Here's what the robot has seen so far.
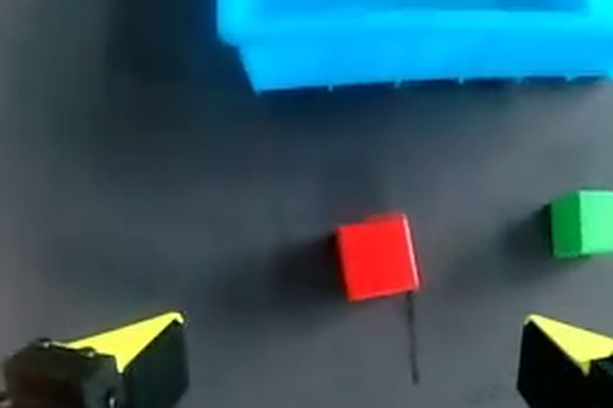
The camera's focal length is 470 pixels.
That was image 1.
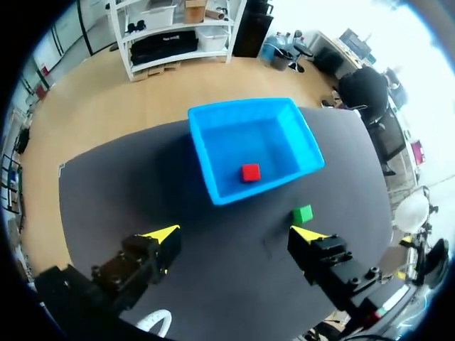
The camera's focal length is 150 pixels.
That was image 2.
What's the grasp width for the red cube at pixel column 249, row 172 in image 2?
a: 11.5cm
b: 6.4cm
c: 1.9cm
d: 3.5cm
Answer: d: 3.5cm
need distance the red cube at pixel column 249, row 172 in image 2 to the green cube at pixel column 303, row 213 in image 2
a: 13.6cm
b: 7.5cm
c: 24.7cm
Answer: a: 13.6cm
